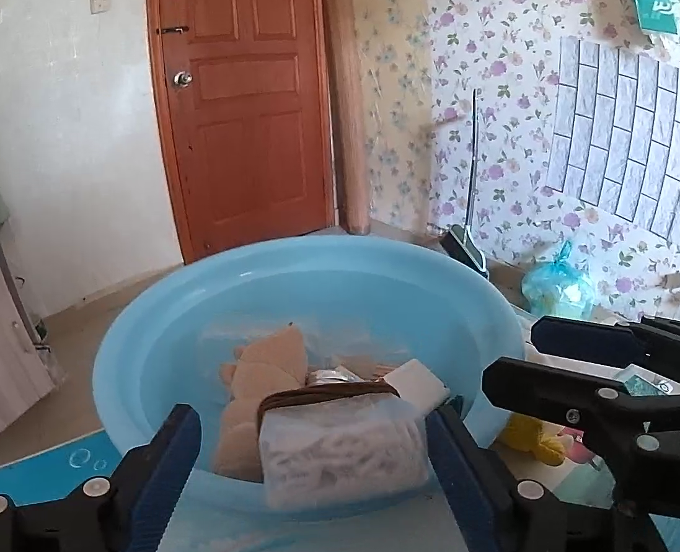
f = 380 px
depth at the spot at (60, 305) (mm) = 1242
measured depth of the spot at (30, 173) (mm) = 1006
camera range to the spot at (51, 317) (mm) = 1197
